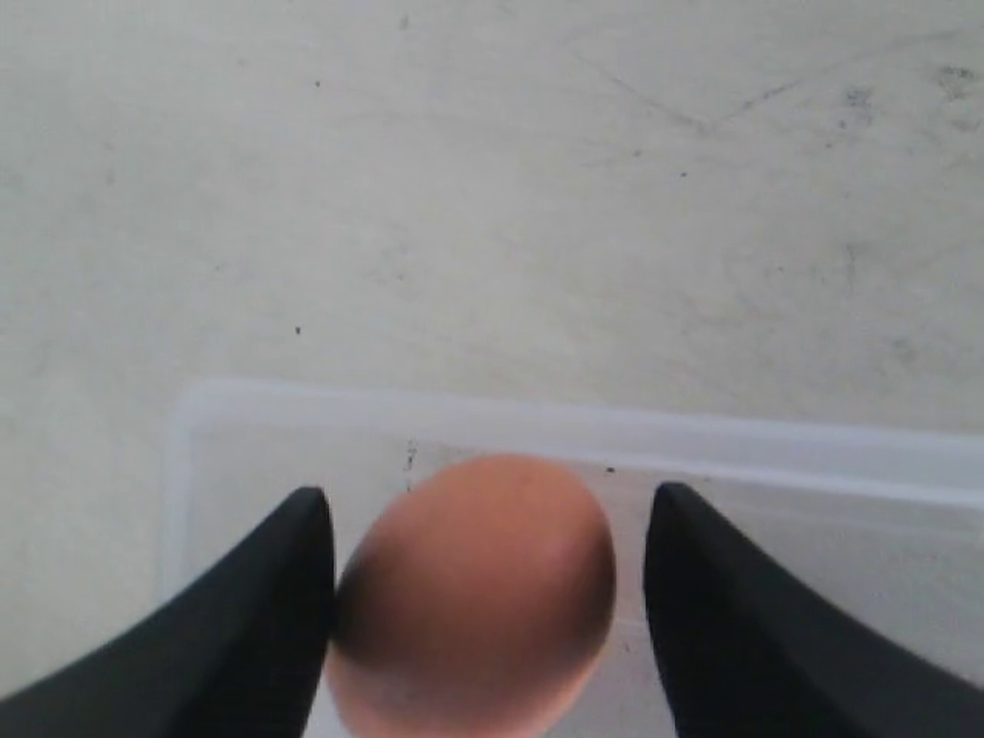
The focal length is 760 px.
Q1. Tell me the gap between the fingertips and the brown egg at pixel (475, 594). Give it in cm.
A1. 1.6 centimetres.

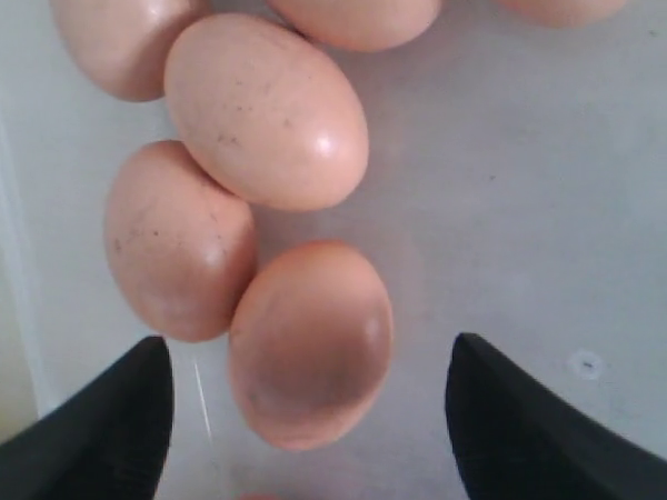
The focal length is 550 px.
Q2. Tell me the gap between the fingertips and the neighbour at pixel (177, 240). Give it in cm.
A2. 4.9 centimetres.

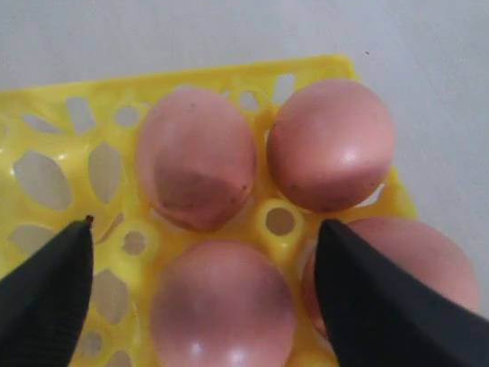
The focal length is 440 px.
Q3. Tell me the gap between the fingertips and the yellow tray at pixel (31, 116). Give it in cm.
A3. 10.5 centimetres.

